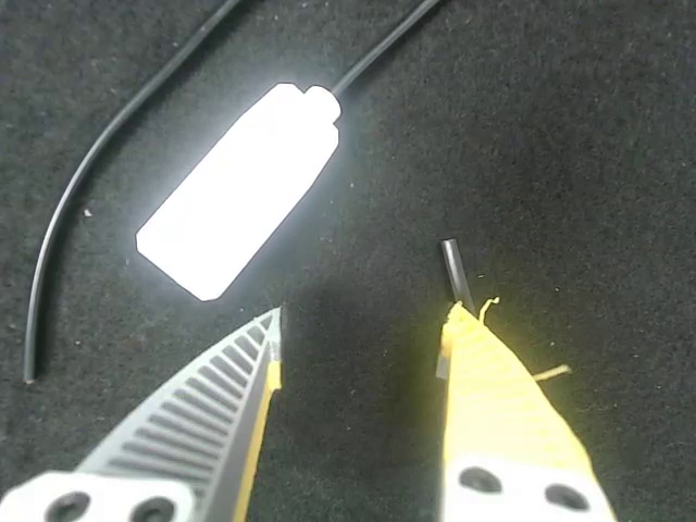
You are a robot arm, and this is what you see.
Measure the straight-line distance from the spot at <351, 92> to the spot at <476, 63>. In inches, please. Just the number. 1.4
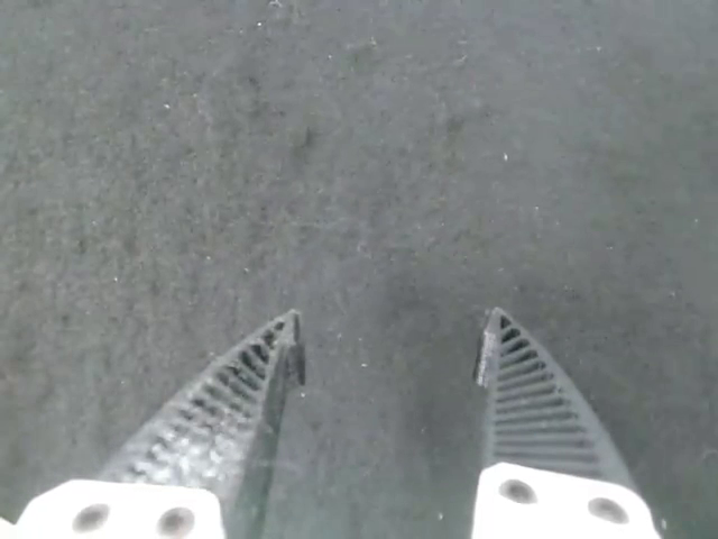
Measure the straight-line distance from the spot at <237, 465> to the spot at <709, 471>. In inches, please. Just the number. 5.2
